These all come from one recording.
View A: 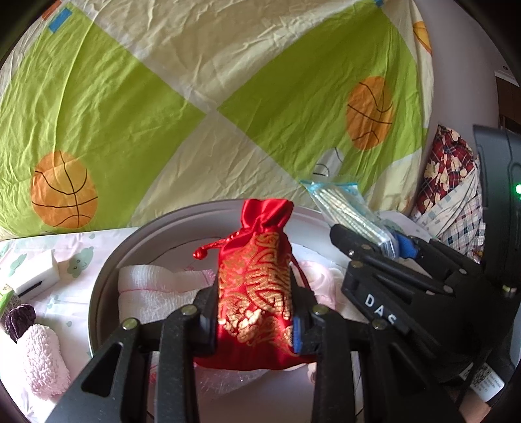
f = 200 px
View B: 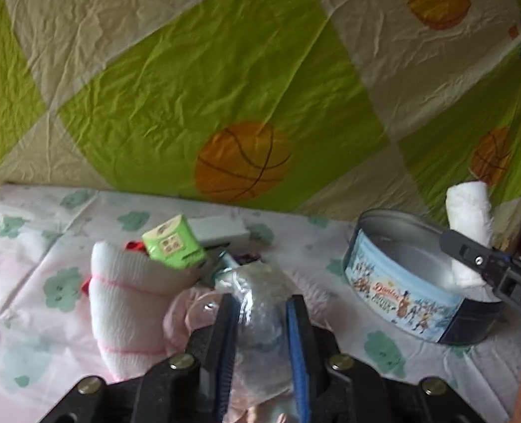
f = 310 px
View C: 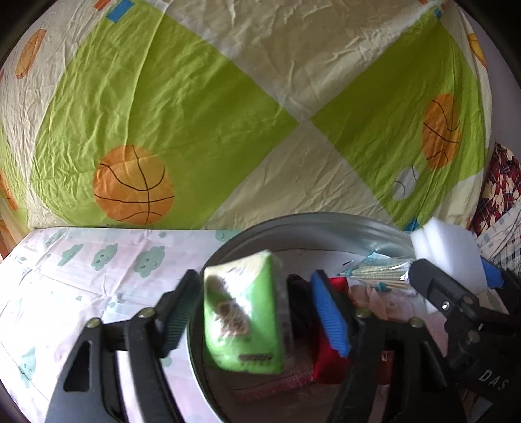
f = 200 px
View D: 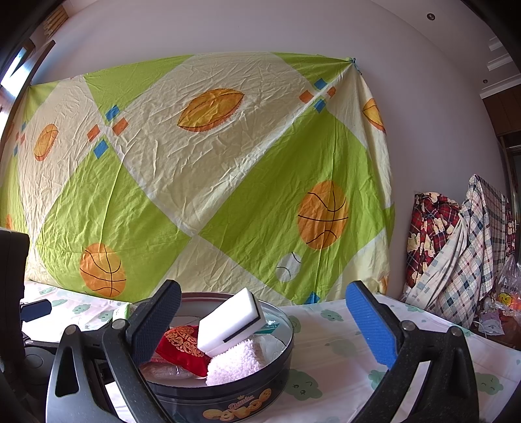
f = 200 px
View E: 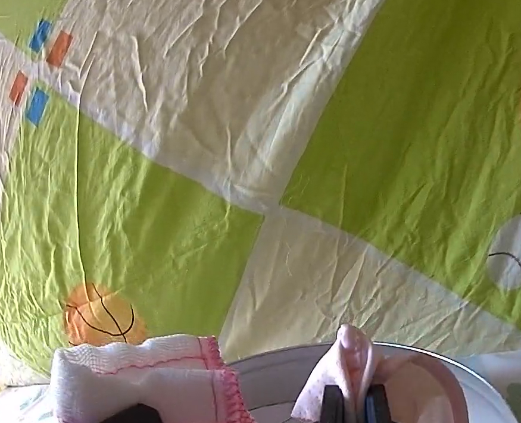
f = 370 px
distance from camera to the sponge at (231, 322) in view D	0.20 meters
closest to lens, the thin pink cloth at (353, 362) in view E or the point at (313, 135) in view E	The thin pink cloth at (353, 362) in view E
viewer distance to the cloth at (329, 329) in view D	0.33 meters
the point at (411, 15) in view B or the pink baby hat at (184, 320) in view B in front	The pink baby hat at (184, 320) in view B
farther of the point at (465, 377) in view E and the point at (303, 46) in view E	The point at (303, 46) in view E
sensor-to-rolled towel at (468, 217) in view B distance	0.19 meters
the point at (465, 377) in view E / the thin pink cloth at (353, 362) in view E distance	0.13 meters
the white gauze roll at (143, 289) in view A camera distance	0.14 meters
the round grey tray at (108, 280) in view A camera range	0.13 meters
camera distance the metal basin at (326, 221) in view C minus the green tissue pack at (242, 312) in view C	0.15 meters
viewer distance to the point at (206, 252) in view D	0.43 meters
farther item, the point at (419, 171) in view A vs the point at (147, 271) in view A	The point at (419, 171) in view A
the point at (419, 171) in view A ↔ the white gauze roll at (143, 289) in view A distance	0.57 meters
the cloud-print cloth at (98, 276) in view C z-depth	0.21 meters
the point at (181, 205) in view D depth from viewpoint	0.40 meters
